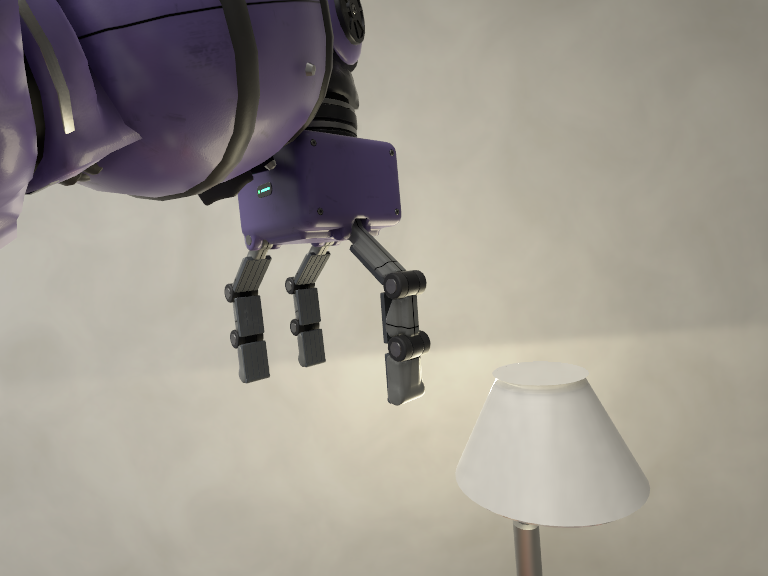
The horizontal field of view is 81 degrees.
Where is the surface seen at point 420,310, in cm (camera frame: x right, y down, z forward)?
(12.3, 7.6, 152.8)

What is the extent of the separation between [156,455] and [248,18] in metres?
1.766

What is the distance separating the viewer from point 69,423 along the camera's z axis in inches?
63.04

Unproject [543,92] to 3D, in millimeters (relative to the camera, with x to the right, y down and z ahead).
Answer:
(518, -635, 1467)

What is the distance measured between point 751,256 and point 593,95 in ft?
2.418

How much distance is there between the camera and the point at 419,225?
151.0 centimetres

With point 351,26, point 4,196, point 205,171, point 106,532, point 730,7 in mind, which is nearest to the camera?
point 4,196

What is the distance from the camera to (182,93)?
148 mm

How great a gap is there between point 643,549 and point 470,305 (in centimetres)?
103.3

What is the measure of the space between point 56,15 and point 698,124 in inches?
70.43

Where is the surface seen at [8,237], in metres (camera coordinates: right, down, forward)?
(-0.117, -0.016, 0.141)

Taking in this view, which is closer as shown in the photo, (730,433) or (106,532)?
(730,433)

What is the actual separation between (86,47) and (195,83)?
30 mm

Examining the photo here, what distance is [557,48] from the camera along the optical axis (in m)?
1.457

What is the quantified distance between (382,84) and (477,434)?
4.087ft

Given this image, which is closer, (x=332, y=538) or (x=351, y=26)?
(x=351, y=26)

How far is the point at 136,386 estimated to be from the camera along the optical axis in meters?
1.583

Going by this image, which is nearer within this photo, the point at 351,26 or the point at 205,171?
the point at 205,171

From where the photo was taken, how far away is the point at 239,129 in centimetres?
17.0

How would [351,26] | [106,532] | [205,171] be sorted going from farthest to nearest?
[106,532] → [351,26] → [205,171]

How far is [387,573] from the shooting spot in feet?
5.226

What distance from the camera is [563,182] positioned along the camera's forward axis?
148.3cm

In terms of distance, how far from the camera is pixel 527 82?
1467 mm
